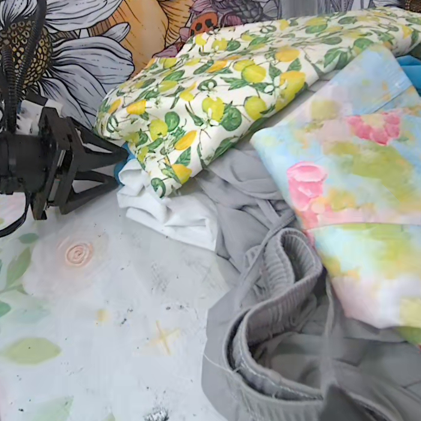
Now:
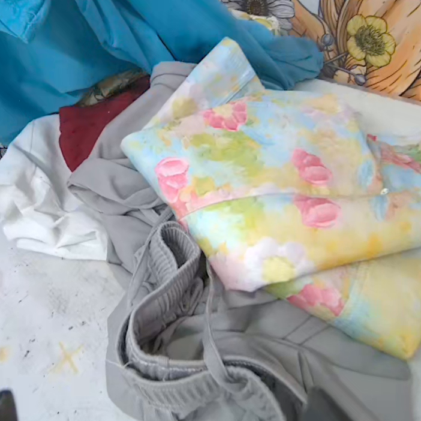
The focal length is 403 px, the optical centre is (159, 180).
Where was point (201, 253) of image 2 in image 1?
[323, 271]
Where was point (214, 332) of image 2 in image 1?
[332, 361]
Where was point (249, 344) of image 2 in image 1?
[364, 382]
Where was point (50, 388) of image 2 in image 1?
[142, 361]
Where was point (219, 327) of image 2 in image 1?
[331, 354]
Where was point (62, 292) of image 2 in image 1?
[163, 271]
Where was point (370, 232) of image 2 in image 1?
out of view
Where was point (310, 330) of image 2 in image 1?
out of view
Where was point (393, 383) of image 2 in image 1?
out of view
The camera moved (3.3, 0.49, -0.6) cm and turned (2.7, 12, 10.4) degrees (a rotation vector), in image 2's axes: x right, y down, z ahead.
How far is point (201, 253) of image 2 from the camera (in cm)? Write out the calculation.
In image 1: (323, 271)
Lens distortion: small, but non-square pixels can throw off triangulation
Depth by eye ≈ 31.4 cm
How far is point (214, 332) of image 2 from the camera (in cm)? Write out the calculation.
In image 1: (332, 361)
Lens distortion: small, but non-square pixels can throw off triangulation
Depth by eye ≈ 28.4 cm
